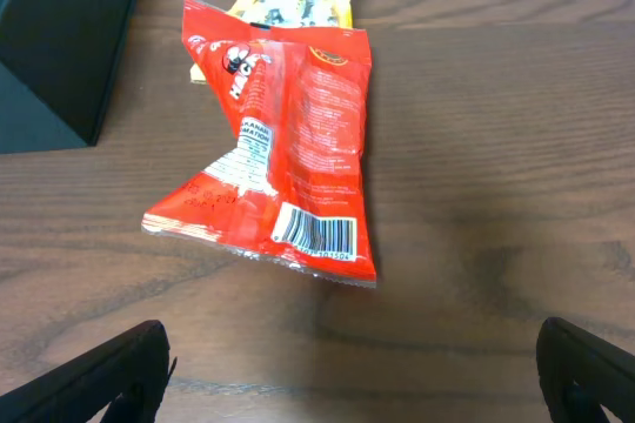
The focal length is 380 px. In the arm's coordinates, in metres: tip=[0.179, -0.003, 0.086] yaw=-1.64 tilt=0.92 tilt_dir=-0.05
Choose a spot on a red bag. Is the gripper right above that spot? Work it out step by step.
Red bag: at (282, 140)
Going straight down, the gripper lands at: (351, 380)
Gap right in the image: about -0.033 m
Gap up in the image: about 0.102 m
Image right, in the arm's axes = (cos(yaw), sin(yaw)) = (cos(-1.64), sin(-1.64)) = (-0.069, -0.998)
Image up, in the arm's axes = (-sin(yaw), cos(yaw)) = (0.998, -0.069)
Move = gap right * image right + gap up * image up = -0.033 * (-0.069, -0.998) + 0.102 * (0.998, -0.069) = (0.104, 0.026) m
Target = tip + move = (0.179, -0.003) + (0.104, 0.026) = (0.283, 0.023) m
Distance to move = sqrt(0.104^2 + 0.026^2) = 0.107 m
Lined up (within 0.02 m)? 0.107 >= 0.02, so no
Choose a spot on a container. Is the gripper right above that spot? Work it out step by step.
Container: at (45, 71)
Going straight down, the gripper lands at: (351, 380)
Gap right in the image: about -0.168 m
Gap up in the image: about 0.150 m
Image right, in the arm's axes = (cos(yaw), sin(yaw)) = (cos(-1.64), sin(-1.64)) = (-0.069, -0.998)
Image up, in the arm's axes = (-sin(yaw), cos(yaw)) = (0.998, -0.069)
Move = gap right * image right + gap up * image up = -0.168 * (-0.069, -0.998) + 0.150 * (0.998, -0.069) = (0.161, 0.157) m
Target = tip + move = (0.179, -0.003) + (0.161, 0.157) = (0.340, 0.154) m
Distance to move = sqrt(0.161^2 + 0.157^2) = 0.225 m
Lined up (within 0.02 m)? 0.225 >= 0.02, so no
